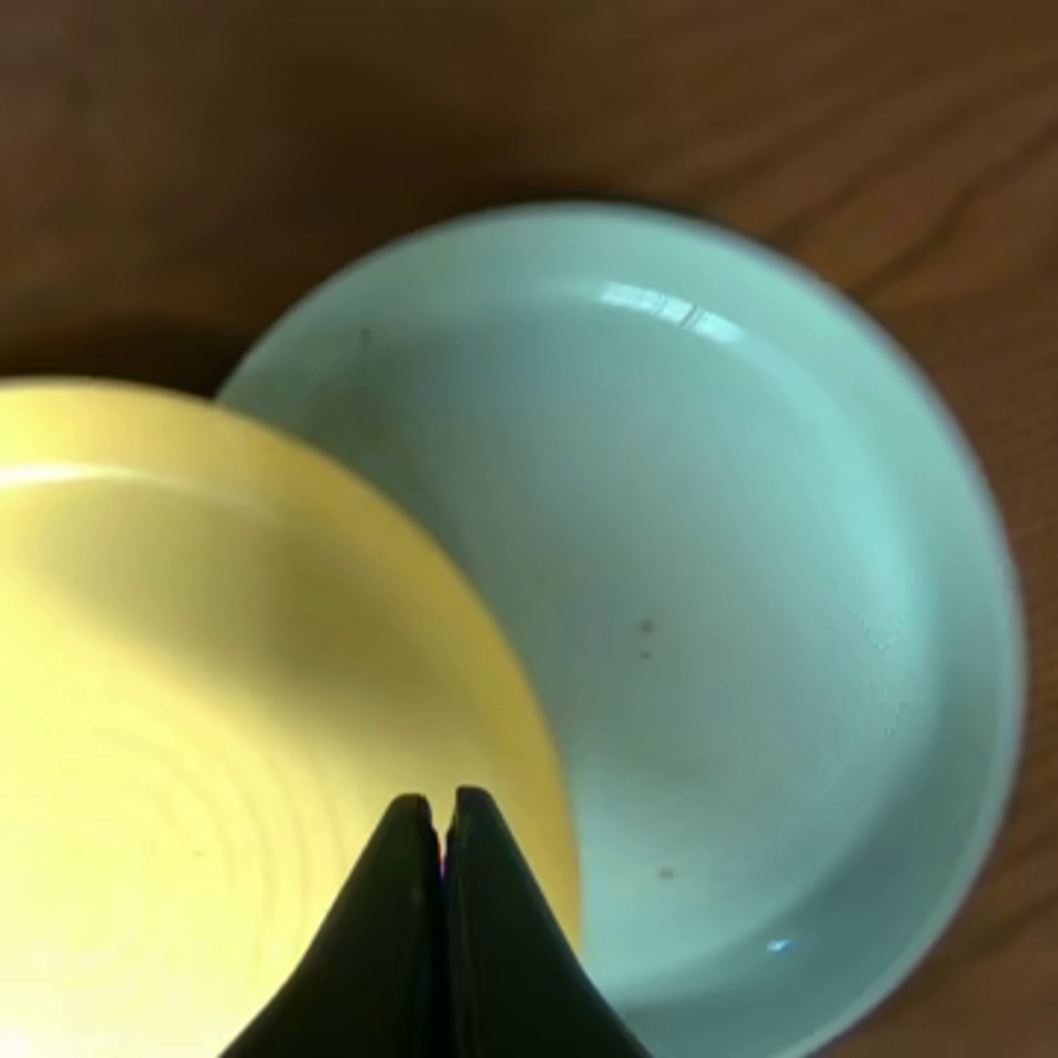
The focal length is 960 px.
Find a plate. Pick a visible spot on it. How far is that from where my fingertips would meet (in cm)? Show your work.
Where the fingertips would meet: pixel (427, 875), depth: about 9.5 cm
Plate: pixel (650, 427), depth: about 22.3 cm
Forward = object depth - fingertip depth = 22.3 - 9.5 = 12.8 cm
Right of the fingertips: about 5.2 cm
Down from the fingertips: about -5.8 cm
Distance = sqrt(forward^2 + right^2 + down^2) = sqrt(12.8^2 + 5.2^2 + (-5.8)^2) = 15.0 cm
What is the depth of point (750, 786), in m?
0.214
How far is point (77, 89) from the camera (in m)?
0.222
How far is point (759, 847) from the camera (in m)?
0.211
